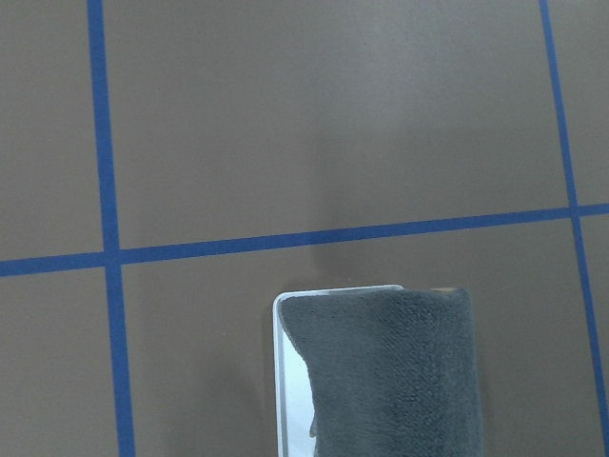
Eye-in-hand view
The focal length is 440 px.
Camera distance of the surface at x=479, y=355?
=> 36.7 centimeters
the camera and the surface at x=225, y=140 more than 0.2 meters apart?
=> Yes
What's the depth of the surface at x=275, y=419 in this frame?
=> 31.4 centimeters
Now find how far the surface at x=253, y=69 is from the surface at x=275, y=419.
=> 25.8 centimeters
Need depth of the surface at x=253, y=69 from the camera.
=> 33.4 centimeters
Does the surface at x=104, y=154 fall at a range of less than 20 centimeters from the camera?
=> No
